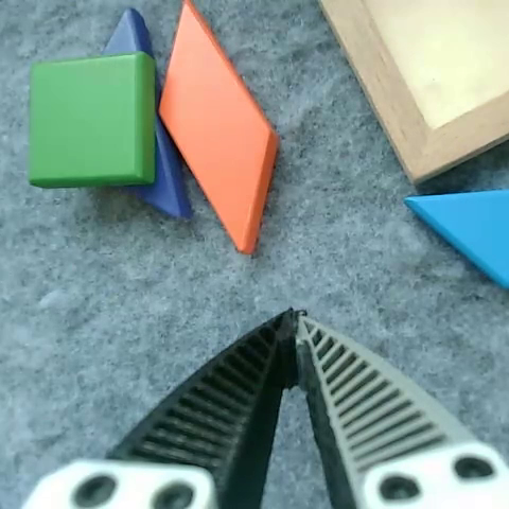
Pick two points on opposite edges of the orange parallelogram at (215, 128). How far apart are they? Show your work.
Physical size ≈ 2.5 cm
Edges: (178, 150), (257, 104)
Size in pixels = √((257 − 178)² + (150 − 104)²) = 91 px
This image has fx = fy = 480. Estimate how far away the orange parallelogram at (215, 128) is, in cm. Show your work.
Distance = focal length × physical size ÷ size in pixels = 480 × 2.5 ÷ 91 = 13.2 cm
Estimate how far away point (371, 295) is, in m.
0.127
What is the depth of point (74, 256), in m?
0.144
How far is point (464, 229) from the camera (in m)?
0.115
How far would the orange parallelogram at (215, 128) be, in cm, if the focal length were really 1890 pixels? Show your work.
Distance = focal length × physical size ÷ size in pixels = 1890 × 2.5 ÷ 91 = 51.9 cm
